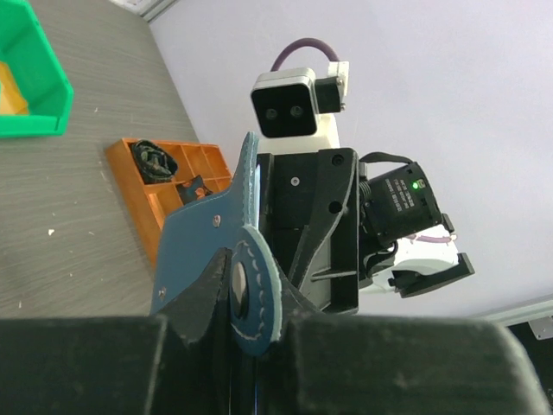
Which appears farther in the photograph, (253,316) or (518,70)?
(518,70)

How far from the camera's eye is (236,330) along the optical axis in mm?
86

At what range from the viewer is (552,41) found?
74.3 cm

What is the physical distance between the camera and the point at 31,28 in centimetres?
48.8

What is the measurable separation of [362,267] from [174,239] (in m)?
0.22

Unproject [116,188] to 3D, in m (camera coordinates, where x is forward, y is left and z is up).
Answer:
(0.617, 0.274, 0.033)

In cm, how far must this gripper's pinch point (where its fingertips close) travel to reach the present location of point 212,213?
2.2

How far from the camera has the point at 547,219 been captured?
77.5 centimetres

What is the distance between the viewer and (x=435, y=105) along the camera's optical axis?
0.81m

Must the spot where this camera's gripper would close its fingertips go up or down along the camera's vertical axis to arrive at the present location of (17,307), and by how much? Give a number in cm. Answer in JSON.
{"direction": "down", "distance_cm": 9.4}

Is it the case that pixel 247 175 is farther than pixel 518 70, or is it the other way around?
pixel 518 70

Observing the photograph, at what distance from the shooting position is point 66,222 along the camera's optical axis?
1.643 ft

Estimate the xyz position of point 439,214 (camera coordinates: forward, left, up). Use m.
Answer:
(0.297, -0.125, -0.006)

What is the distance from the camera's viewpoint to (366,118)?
0.85m

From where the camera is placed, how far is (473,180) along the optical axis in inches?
31.69

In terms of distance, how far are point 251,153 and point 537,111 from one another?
2.717 ft

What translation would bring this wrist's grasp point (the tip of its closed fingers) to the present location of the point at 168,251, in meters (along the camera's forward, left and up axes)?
(0.028, 0.038, -0.002)

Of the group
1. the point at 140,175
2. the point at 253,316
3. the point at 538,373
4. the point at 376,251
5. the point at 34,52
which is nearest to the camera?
the point at 253,316

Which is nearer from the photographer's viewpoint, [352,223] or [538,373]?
[352,223]

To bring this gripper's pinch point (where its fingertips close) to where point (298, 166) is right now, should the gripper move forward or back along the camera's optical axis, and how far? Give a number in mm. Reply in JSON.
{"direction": "forward", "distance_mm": 102}

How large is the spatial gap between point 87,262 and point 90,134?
0.23 meters

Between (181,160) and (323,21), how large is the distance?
1.492 feet

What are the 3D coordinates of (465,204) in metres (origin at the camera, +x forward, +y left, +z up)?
(0.814, -0.395, 0.006)

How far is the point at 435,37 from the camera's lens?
798mm

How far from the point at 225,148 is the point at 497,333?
953 millimetres

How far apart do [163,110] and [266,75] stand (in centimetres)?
67.0

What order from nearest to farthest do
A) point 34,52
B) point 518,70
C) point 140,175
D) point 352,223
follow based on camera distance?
point 352,223 < point 34,52 < point 140,175 < point 518,70
